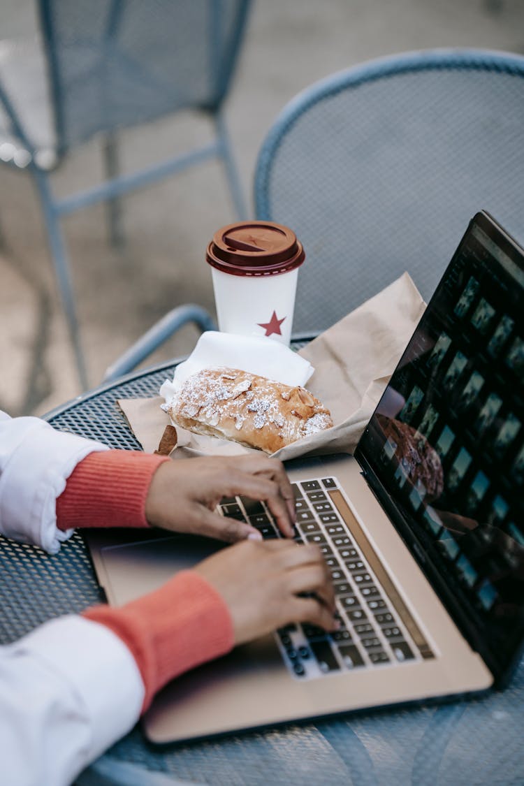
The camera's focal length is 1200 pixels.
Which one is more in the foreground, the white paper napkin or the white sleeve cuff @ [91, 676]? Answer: The white sleeve cuff
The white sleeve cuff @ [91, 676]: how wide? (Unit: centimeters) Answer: About 9.8cm
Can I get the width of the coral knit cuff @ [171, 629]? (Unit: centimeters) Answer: About 8.2cm
